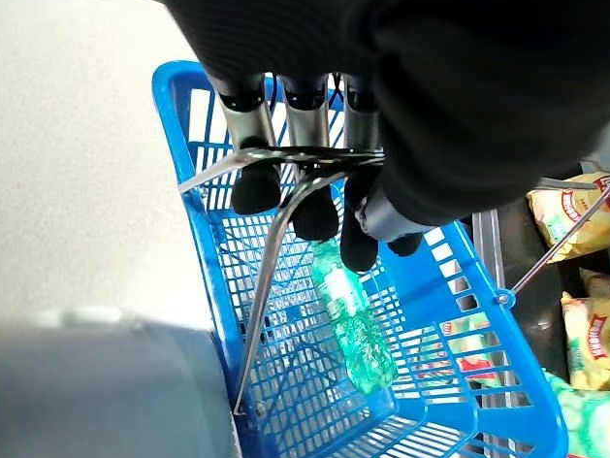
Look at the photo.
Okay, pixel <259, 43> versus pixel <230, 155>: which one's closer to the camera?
pixel <259, 43>
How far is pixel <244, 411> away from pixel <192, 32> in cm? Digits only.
19.1
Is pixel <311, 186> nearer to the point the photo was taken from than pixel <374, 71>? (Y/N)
N
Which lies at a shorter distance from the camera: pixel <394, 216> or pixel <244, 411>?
pixel <394, 216>
